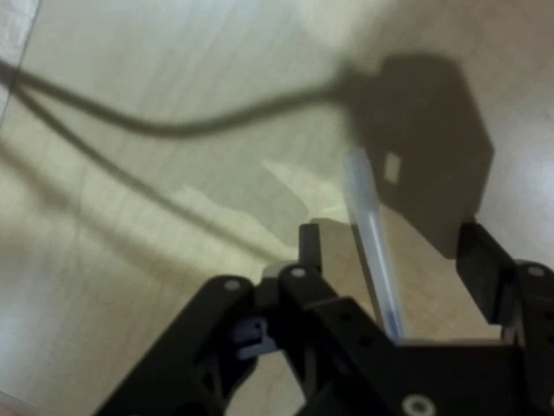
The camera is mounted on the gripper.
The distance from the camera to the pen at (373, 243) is 0.171 metres.
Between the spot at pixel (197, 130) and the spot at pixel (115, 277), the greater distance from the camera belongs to the spot at pixel (115, 277).
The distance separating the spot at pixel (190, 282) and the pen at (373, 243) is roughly 0.085 metres.
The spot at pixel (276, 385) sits 0.219 metres from the camera.
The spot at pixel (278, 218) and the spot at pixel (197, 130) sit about 0.047 metres from each other.
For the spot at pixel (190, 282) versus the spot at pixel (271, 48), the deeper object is the spot at pixel (190, 282).
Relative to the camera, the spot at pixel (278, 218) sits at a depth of 0.176 metres.
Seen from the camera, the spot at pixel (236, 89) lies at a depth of 0.156 metres.
